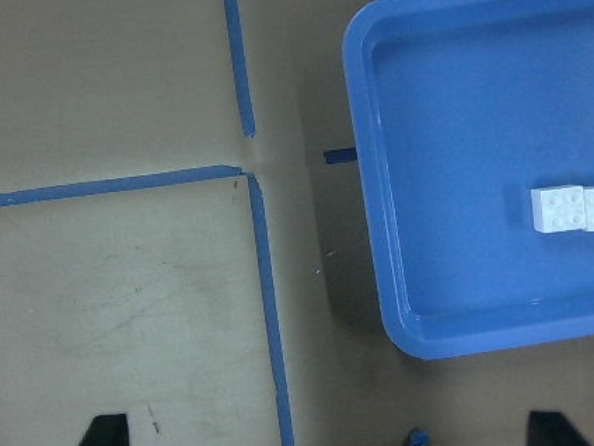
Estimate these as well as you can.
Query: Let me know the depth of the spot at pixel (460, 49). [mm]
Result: 494 mm.
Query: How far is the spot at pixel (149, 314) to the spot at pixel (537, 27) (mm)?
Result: 373 mm.
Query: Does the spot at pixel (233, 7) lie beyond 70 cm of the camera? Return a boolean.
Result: False
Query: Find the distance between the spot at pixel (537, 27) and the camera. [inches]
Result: 19.4 in.
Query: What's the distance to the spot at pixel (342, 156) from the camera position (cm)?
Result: 50.1 cm.
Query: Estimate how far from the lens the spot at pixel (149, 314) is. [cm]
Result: 51.3 cm.
